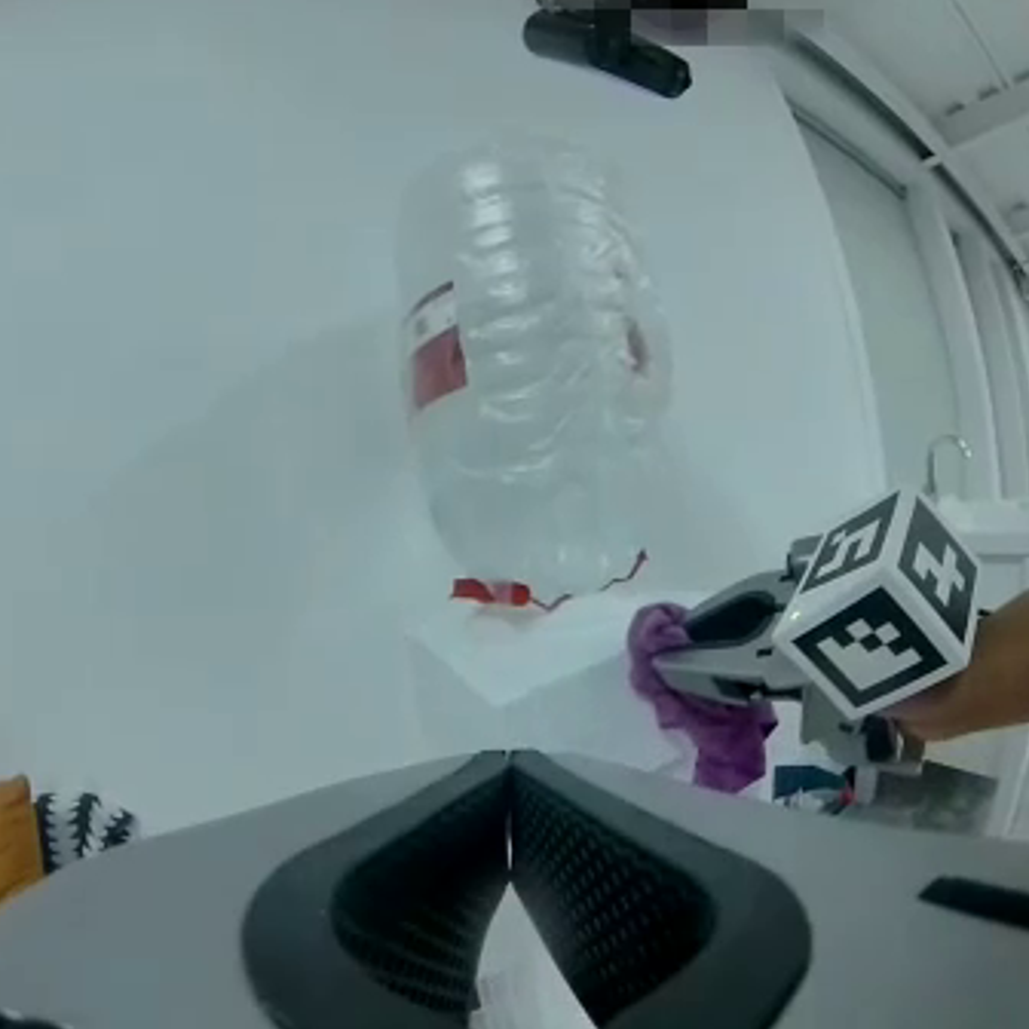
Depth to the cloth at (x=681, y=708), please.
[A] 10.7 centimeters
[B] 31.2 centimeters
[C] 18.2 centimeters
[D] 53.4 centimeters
B
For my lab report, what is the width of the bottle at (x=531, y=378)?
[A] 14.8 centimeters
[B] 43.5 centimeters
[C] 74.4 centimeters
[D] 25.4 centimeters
D
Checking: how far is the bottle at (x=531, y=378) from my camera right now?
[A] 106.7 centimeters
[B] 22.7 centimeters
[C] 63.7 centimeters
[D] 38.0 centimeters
D
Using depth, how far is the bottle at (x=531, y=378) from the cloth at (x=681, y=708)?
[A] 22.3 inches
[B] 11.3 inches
B
